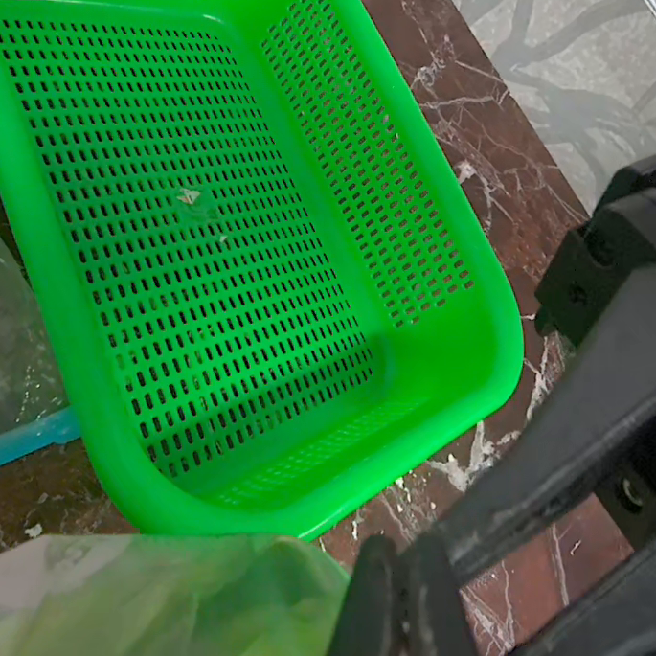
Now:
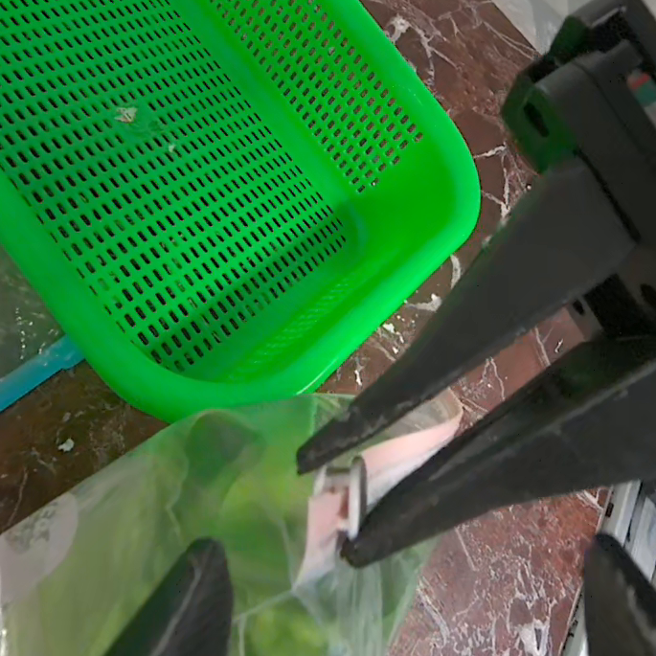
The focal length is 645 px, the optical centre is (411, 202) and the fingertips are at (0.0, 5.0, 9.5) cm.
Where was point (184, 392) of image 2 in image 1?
[171, 502]
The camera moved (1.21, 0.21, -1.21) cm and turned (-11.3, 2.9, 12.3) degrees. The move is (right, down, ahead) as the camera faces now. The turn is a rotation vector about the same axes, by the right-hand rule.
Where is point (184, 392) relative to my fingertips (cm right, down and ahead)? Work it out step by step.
Same point in image 1: (171, 502)
Lens distortion: small, but non-square pixels can throw off triangulation
Depth by eye: about 25.7 cm
Right of the camera: about -9.0 cm
Down from the camera: about 7.1 cm
Offset = (right, down, depth) - fingertips = (-9.0, 7.1, 25.7) - (0.0, 5.0, 9.5) = (-9.0, 2.1, 16.2) cm
Between the fingers? no
